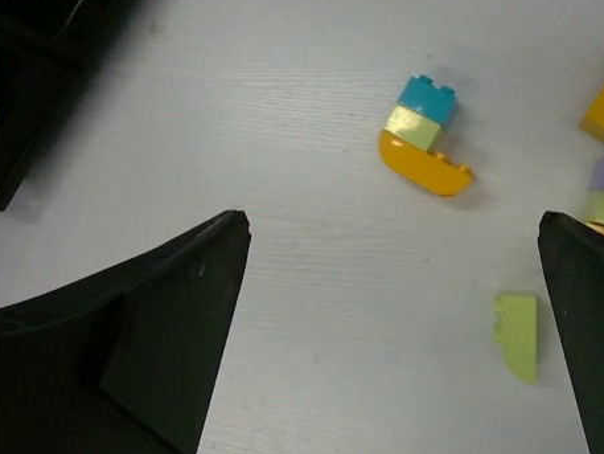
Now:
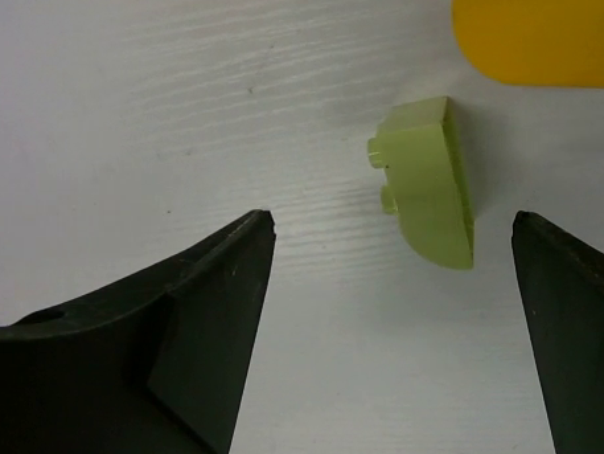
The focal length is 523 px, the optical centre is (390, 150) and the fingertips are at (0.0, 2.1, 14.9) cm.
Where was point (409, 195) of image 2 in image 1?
[510, 333]
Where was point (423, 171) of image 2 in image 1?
[522, 321]
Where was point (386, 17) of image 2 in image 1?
[512, 243]
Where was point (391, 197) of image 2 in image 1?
[499, 333]
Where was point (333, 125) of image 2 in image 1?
[468, 290]
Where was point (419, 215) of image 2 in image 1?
[513, 346]
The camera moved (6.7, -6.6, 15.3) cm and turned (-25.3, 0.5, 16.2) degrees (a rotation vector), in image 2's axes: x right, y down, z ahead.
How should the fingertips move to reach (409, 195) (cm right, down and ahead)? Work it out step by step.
In image 1: (510, 333)
Lens distortion: small
With the camera's turn undone = (510, 333) rotated by (25.3, -0.5, -16.2) degrees = (513, 60)
Shift in y = 60 - 195 = -135 px
Pixels from centre = 60 - 150 = -90 px
Depth = (focal length · move down - pixels from centre · move ahead) / shift = (523 · (-6.6) - (-90) · 15.3) / (-135) = (-3451.8 - (-1377)) / (-135) = -2074.8 / (-135) = 15.4 cm
Right of the camera = (x - centre x) · depth / focal length = (409 - 390) · 15.4 / 523 = 0.6 cm
Down from the camera = (y - centre y) · depth / focal length = (195 - 150) · 15.4 / 523 = 1.3 cm
Offset = (right, down, depth) - fingertips = (0.6, 1.3, 15.4) - (0.0, 2.1, 14.9) = (0.6, -0.8, 0.5) cm
Is that point where the fingertips would close? maybe
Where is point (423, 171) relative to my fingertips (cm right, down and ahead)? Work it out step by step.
In image 1: (522, 321)
Lens distortion: small
With the camera's turn undone = (522, 321) rotated by (25.3, -0.5, -16.2) degrees = (522, 45)
Shift in y = 45 - 171 = -126 px
Pixels from centre = 45 - 150 = -105 px
Depth = (focal length · move down - pixels from centre · move ahead) / shift = (523 · (-6.6) - (-105) · 15.3) / (-126) = (-3451.8 - (-1606.5)) / (-126) = -1845.3 / (-126) = 14.6 cm
Right of the camera = (x - centre x) · depth / focal length = (423 - 390) · 14.6 / 523 = 0.9 cm
Down from the camera = (y - centre y) · depth / focal length = (171 - 150) · 14.6 / 523 = 0.6 cm
Offset = (right, down, depth) - fingertips = (0.9, 0.6, 14.6) - (0.0, 2.1, 14.9) = (0.9, -1.5, -0.3) cm
Is that point where the fingertips would close? maybe
